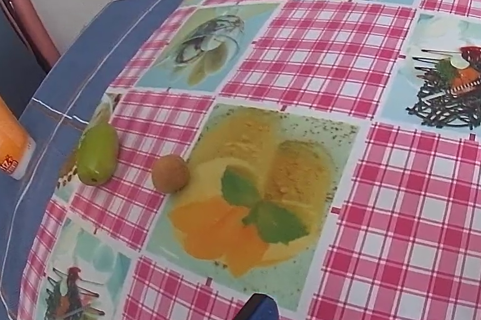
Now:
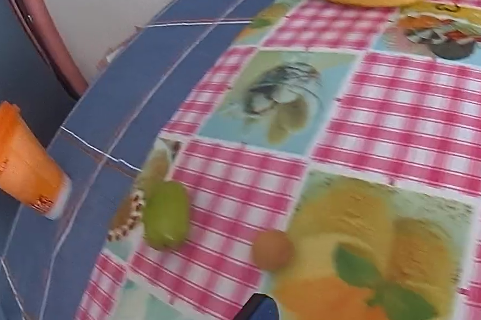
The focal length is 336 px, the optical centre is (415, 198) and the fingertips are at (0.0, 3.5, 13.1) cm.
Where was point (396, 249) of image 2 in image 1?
[276, 169]
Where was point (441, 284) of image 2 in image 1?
[314, 202]
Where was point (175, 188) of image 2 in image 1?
[107, 130]
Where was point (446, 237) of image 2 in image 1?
[326, 157]
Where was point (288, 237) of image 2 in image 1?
[188, 164]
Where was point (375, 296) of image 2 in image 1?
[251, 215]
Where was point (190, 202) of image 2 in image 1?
[119, 143]
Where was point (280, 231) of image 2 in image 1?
[182, 159]
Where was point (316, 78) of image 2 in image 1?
[240, 27]
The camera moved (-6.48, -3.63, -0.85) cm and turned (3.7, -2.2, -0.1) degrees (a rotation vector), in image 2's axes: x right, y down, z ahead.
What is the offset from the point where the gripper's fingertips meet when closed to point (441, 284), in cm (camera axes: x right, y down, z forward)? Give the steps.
In image 1: (314, 202)
Lens distortion: small
Corrected for the turn = (314, 202) rotated by (-3.7, 2.2, 0.1) degrees = (328, 223)
Disparity in x = 328 - 441 = -113 px
Pixels from centre = 328 - 415 = -87 px
Depth = (focal length · move right - pixels from centre · move ahead) / disparity = (336 · (-6.48) - (-87) · (-0.85)) / (-113) = (-2177.28 - 73.95) / (-113) = -2251.23 / (-113) = 19.9 cm
Right of the camera = (x - centre x) · depth / focal length = (441 - 415) · 19.9 / 336 = 1.5 cm
Down from the camera = (y - centre y) · depth / focal length = (284 - 198) · 19.9 / 336 = 5.1 cm
Offset = (right, down, depth) - fingertips = (1.5, 5.1, 19.9) - (0.0, 3.5, 13.1) = (1.5, 1.6, 6.8) cm
Between the fingers? no
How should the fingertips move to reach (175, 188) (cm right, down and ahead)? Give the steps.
In image 1: (107, 130)
Lens distortion: too large to triangulate
Estimated depth ≈ 19.8 cm
Right of the camera ≈ -17.3 cm
Down from the camera ≈ -0.8 cm
Offset = (right, down, depth) - fingertips = (-17.3, -0.8, 19.8) - (0.0, 3.5, 13.1) = (-17.3, -4.3, 6.7) cm
Between the fingers? no
